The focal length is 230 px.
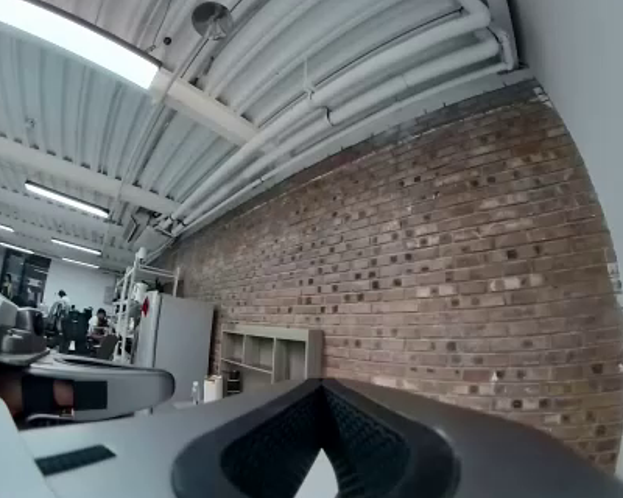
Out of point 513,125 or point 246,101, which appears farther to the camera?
point 246,101

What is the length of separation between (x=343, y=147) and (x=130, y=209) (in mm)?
3524

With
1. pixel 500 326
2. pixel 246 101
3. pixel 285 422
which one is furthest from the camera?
pixel 246 101

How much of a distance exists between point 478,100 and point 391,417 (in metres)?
1.572

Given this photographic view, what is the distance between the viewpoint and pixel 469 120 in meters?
1.036

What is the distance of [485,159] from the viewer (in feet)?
3.082

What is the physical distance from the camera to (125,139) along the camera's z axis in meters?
1.991

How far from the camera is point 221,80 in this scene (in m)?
1.470

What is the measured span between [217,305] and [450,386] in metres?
2.024

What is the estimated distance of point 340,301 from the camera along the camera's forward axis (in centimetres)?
126.4

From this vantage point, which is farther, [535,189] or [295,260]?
[295,260]

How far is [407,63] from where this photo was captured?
0.998m

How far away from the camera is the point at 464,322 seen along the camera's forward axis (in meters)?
0.825

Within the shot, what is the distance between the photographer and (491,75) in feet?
3.247

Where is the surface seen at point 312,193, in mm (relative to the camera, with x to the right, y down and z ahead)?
(5, -398, 1683)

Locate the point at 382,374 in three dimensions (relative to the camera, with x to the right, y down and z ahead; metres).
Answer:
(0.329, 0.582, 0.983)

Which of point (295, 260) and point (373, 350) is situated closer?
point (373, 350)

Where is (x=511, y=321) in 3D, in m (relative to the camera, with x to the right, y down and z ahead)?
(0.761, 0.265, 0.706)

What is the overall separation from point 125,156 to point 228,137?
1.565 metres

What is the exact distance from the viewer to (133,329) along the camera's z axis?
2.302 metres

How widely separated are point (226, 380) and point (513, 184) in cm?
205.6

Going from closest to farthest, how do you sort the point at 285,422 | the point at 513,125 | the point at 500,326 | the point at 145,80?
the point at 285,422 < the point at 500,326 < the point at 513,125 < the point at 145,80

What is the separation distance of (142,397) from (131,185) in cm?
354.0
